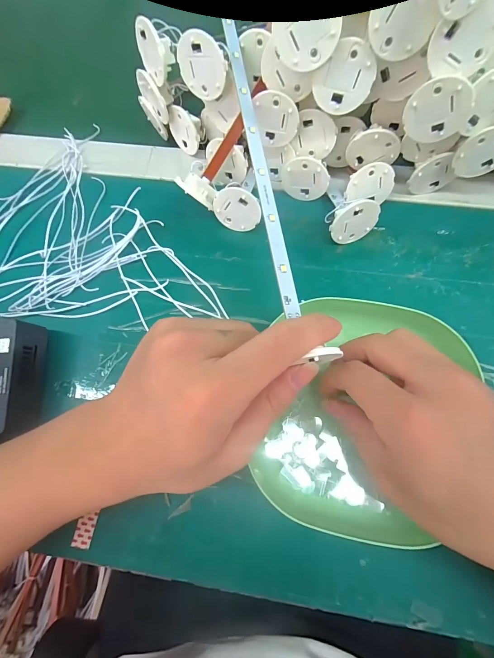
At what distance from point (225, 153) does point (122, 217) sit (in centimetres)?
10.4

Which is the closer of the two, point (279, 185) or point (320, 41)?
point (320, 41)

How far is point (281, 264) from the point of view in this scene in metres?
0.174

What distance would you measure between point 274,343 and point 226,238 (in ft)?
0.521

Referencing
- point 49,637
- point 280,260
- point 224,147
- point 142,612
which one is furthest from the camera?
point 142,612

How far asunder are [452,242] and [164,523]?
29.9 centimetres

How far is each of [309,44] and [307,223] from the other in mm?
114

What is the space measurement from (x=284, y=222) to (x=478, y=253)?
0.157 metres

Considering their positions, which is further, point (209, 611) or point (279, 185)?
point (209, 611)

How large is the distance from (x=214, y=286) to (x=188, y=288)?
0.021 meters

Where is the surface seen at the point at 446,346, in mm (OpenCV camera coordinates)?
(132, 12, 206)

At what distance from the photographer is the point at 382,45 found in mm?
183

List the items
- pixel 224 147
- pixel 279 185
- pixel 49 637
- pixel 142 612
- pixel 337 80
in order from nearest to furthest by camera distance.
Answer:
pixel 337 80
pixel 224 147
pixel 279 185
pixel 49 637
pixel 142 612

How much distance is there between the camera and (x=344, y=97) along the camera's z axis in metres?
0.208

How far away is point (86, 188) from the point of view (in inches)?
11.14

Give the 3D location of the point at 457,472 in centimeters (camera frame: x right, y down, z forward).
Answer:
(9.2, 6.3, 13.5)

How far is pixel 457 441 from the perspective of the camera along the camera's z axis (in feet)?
0.450

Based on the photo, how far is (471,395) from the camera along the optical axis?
0.146m

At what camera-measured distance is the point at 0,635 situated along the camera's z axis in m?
0.677

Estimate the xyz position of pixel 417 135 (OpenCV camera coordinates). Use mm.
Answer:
(118, -134, 215)

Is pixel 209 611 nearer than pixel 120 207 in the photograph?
No

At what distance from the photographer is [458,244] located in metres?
0.250

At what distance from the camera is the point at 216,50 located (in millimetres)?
206
